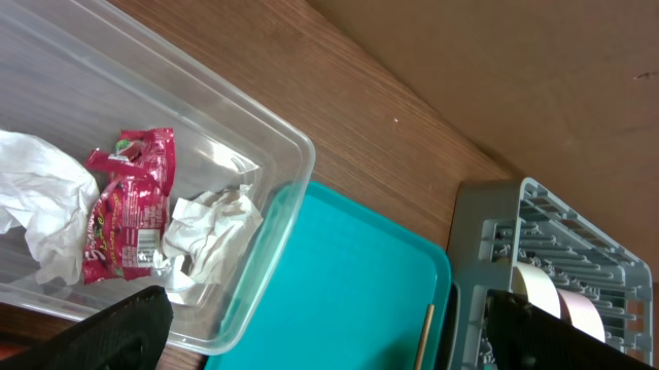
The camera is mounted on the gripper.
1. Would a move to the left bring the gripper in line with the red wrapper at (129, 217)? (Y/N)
Y
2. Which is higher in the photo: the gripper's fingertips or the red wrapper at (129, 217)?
the red wrapper at (129, 217)
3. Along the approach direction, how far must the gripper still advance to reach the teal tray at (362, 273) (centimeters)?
26.6 cm
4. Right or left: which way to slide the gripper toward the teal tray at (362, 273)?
right
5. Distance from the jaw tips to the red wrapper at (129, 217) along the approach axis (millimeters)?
173 mm
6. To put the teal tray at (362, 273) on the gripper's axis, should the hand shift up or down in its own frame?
down
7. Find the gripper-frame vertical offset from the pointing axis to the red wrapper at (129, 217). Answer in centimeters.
7.8 cm down
